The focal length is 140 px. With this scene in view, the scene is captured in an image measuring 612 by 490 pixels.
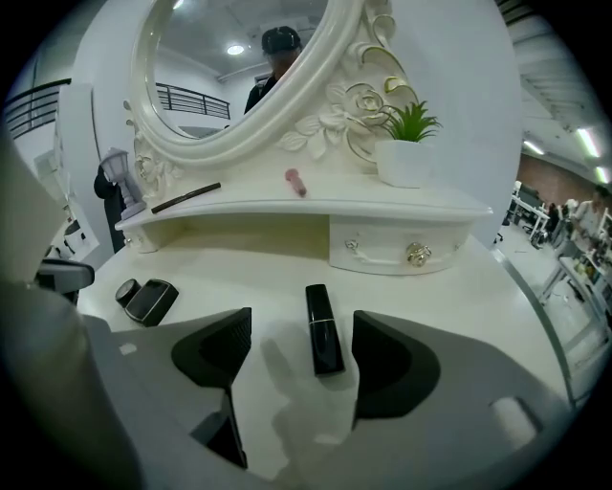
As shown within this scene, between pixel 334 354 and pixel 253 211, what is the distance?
13.6 cm

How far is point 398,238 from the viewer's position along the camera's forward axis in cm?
12.2

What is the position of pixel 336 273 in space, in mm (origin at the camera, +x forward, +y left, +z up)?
(164, -38, -38)

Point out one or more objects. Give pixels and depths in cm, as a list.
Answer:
- black lipstick (323,329): 10.3 cm
- drawer (382,252): 13.4 cm

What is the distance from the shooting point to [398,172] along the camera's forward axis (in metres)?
0.124

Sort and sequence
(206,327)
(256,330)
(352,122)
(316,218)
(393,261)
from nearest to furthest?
(206,327), (256,330), (393,261), (352,122), (316,218)

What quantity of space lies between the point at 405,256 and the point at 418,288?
41 mm

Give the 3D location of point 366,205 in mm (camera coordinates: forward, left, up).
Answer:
(104, -48, 27)

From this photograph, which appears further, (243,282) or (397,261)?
(243,282)

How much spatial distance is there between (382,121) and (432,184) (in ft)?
0.336

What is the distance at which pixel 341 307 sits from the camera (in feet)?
0.419

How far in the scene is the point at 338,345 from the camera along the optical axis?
0.086 metres

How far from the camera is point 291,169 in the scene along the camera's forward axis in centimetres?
20.0

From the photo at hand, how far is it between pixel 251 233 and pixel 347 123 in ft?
0.780

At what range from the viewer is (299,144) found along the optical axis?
7.65 inches

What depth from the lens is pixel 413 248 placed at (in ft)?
0.388

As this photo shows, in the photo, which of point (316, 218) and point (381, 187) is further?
point (316, 218)

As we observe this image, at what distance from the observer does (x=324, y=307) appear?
0.109 metres
